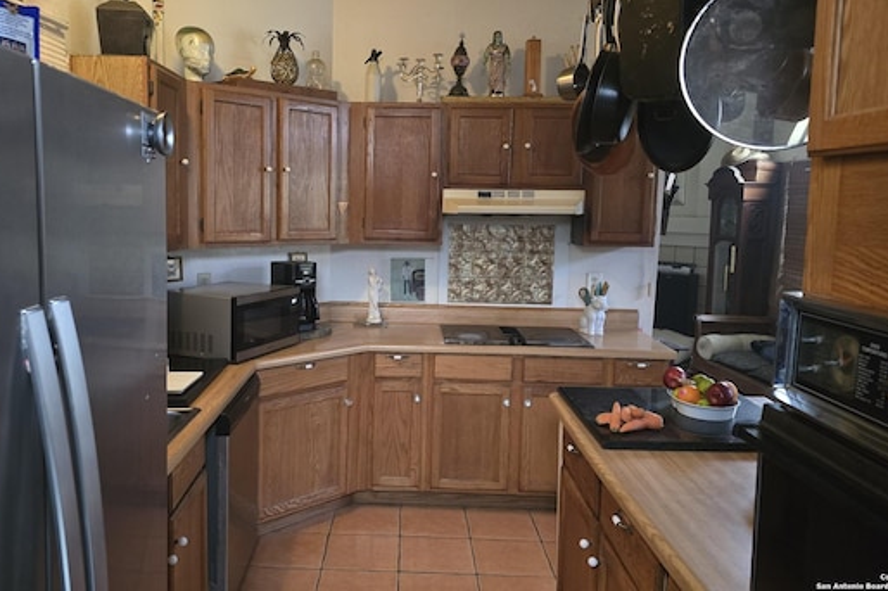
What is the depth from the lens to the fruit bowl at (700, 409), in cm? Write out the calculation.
Edge pixels: (672, 405), (736, 413)
Physical size across the line of sight ≈ 19.7 cm
Size in the image = √((736 - 672)² + (413 - 405)²) = 64 px
Focal length ≈ 640 px
Depth = focal length · physical size / size in the image = 640 · 19.7 / 64 = 197.0 cm
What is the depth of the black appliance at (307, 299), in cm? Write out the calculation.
Edge pixels: (299, 260), (303, 331)
Physical size across the line of sight ≈ 38.6 cm
Size in the image = √((303 - 299)² + (331 - 260)²) = 71 px
Depth = focal length · physical size / size in the image = 640 · 38.6 / 71 = 347.9 cm
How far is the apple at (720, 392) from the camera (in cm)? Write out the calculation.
Edge pixels: (703, 393), (738, 393)
Physical size across the line of sight ≈ 10.7 cm
Size in the image = 738 - 703 = 35 px
Depth = focal length · physical size / size in the image = 640 · 10.7 / 35 = 195.7 cm
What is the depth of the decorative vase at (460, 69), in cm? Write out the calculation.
Edge pixels: (460, 36), (458, 97)
Physical size across the line of sight ≈ 33.8 cm
Size in the image = √((460 - 458)² + (97 - 36)²) = 61 px
Depth = focal length · physical size / size in the image = 640 · 33.8 / 61 = 354.6 cm
